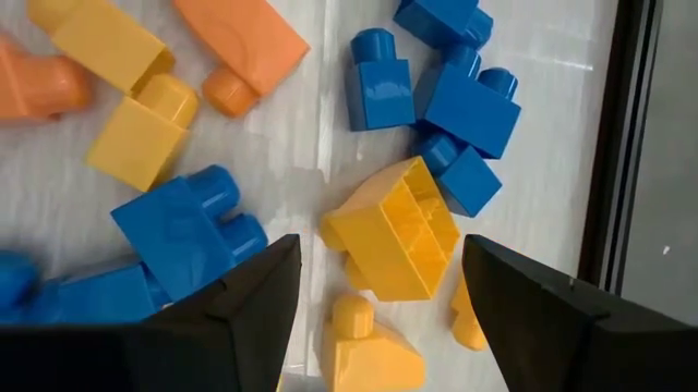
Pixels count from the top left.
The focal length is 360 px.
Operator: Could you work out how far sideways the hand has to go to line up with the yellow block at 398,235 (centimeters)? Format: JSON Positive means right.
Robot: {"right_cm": 1.7}
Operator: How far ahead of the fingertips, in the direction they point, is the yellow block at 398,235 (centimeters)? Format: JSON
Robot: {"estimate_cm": 7.9}
